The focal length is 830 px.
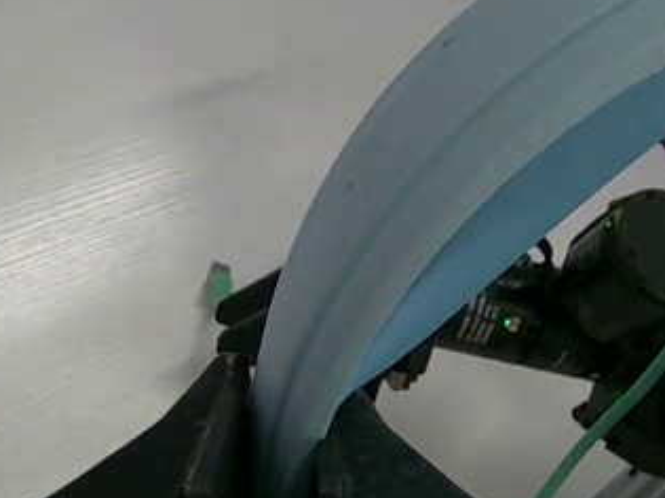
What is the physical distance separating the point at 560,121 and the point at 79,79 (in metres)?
0.47

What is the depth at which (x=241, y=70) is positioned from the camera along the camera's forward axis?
1.903 ft

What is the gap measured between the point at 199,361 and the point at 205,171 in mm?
126

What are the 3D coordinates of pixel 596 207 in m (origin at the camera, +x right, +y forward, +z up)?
(0.224, 0.709, 0.035)

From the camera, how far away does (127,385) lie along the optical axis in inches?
18.46

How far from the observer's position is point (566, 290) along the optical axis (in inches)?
15.47

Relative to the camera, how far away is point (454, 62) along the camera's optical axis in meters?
0.10

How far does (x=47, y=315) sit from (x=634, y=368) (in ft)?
1.03

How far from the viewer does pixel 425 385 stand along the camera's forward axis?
1.874ft

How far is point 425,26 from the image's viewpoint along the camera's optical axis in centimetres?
68.7

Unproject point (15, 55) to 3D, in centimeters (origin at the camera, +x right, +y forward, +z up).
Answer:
(-19.3, 50.1, 11.7)

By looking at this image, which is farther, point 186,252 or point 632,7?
point 186,252

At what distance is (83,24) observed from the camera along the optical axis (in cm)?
53.1

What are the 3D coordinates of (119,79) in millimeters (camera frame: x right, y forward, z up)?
(-137, 530, 109)

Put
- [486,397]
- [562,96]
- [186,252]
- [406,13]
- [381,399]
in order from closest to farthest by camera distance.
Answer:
[562,96] → [186,252] → [381,399] → [486,397] → [406,13]

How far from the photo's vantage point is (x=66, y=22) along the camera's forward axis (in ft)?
1.72

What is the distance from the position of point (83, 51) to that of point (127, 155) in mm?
73

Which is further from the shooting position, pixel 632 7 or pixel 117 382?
pixel 117 382

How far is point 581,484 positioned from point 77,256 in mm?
400

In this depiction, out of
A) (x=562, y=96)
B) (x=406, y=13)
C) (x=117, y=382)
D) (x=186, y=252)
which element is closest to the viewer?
(x=562, y=96)

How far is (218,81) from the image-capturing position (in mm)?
568

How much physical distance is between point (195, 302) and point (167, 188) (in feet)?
0.25

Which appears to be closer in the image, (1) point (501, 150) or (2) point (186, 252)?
(1) point (501, 150)
